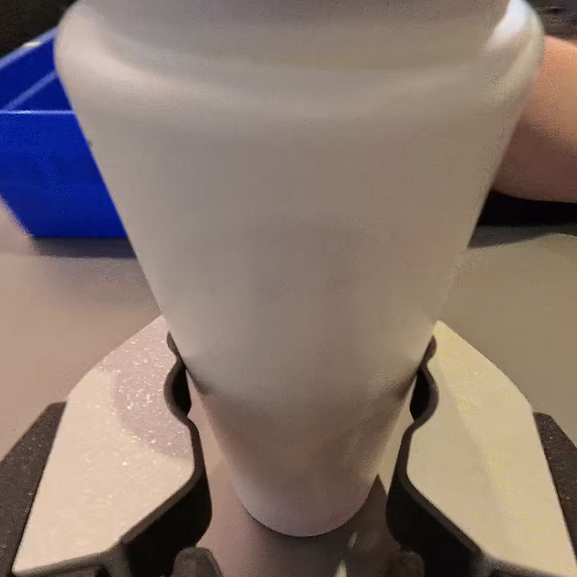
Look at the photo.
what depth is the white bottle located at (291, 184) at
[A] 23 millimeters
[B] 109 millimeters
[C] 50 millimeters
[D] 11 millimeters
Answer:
C
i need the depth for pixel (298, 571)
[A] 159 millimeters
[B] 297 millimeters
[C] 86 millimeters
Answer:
A
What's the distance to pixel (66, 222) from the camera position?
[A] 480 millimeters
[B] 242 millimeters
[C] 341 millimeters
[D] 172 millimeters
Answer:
C
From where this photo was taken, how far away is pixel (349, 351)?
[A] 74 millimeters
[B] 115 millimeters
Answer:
A
